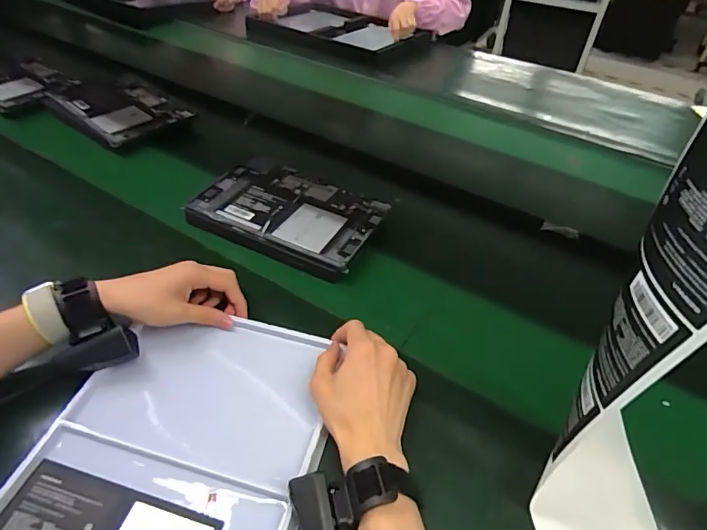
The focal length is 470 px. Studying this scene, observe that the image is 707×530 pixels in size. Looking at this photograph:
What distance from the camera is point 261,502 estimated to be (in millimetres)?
386

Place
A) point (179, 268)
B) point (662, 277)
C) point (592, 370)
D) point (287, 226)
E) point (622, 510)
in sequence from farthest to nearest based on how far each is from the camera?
1. point (287, 226)
2. point (179, 268)
3. point (622, 510)
4. point (592, 370)
5. point (662, 277)

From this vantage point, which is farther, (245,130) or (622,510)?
(245,130)

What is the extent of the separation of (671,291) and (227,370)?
41.4 cm

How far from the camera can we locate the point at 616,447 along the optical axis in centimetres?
38.9

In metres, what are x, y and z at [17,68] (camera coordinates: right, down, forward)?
(-0.712, -0.417, 0.994)

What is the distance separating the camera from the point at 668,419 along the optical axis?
0.48 metres

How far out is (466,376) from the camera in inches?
19.61

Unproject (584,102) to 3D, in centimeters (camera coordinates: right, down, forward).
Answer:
(53.8, -37.9, 109.2)

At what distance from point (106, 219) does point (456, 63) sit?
3.235 feet

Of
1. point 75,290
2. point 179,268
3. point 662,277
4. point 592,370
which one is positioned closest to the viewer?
point 662,277

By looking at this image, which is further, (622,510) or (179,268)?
(179,268)

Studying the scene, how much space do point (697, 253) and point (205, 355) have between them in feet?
1.46

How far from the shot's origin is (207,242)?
0.65m

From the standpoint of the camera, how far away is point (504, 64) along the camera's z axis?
1270mm

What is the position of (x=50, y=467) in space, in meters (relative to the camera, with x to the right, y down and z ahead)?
(-0.264, 0.177, 0.408)

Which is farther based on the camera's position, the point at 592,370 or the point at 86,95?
the point at 86,95

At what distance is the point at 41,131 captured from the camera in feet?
2.81

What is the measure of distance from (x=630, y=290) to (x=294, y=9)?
1.51 metres

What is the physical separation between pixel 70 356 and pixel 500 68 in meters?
1.21

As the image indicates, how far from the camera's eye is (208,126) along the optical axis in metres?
0.88

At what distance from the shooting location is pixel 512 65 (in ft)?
4.11

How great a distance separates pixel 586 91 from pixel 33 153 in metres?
1.17
